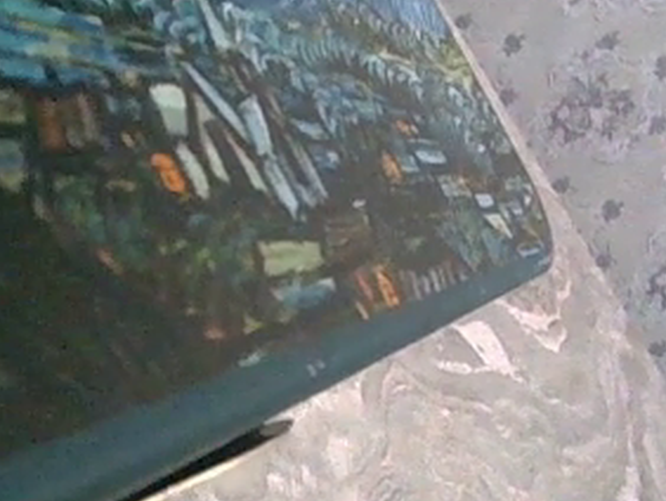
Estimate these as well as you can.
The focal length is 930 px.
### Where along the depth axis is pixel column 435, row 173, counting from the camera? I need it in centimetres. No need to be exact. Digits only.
10

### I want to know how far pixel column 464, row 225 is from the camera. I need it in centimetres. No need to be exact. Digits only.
10

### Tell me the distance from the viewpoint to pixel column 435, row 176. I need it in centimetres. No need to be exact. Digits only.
10

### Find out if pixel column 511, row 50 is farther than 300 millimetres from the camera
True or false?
true

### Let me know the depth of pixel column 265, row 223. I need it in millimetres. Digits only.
71

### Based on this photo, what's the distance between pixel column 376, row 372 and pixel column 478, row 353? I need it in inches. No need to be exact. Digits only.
3

